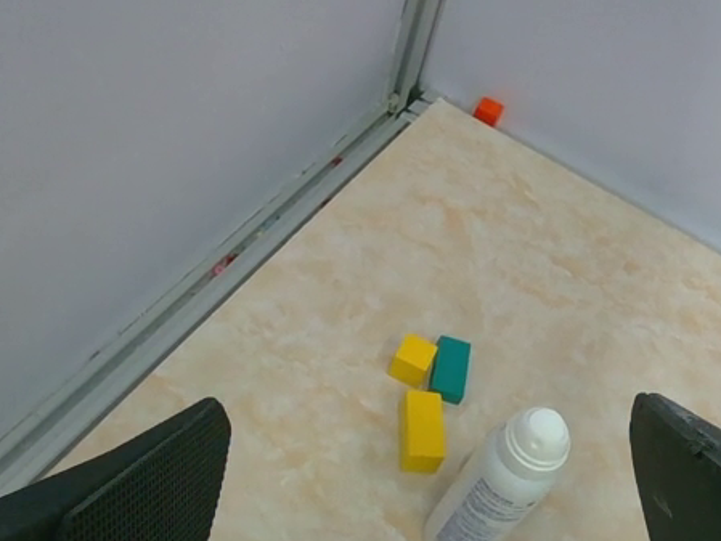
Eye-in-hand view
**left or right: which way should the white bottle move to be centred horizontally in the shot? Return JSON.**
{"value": "left"}

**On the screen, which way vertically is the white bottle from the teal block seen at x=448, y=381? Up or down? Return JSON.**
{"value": "down"}

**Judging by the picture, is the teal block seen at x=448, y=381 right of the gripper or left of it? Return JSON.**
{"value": "right"}

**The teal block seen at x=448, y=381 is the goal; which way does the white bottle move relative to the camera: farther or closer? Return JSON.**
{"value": "farther"}

